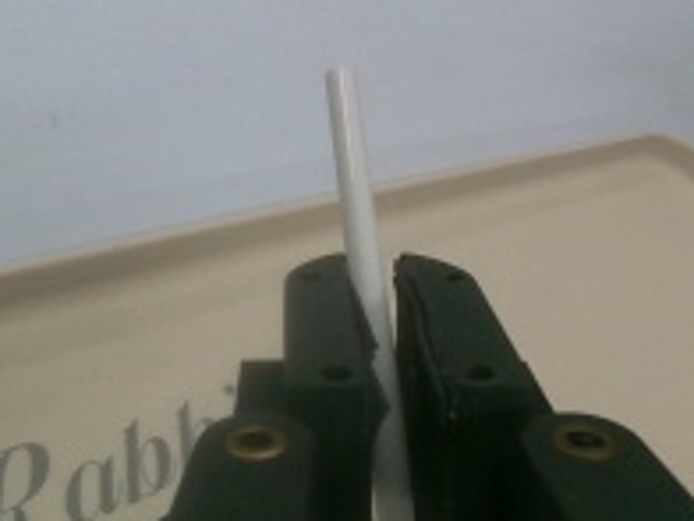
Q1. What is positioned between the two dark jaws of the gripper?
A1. A thin white rod

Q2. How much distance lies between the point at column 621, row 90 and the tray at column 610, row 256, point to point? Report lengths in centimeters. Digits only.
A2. 14.0

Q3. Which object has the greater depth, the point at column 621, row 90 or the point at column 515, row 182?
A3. point at column 621, row 90

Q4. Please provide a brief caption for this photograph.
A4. Gripper holding a white rod above a beige tray

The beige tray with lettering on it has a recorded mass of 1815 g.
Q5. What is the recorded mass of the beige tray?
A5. 1815 g

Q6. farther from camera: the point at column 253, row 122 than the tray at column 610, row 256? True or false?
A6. false

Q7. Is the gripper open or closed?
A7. The gripper is closed around an object.

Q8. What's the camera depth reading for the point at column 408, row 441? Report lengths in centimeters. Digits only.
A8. 8.9

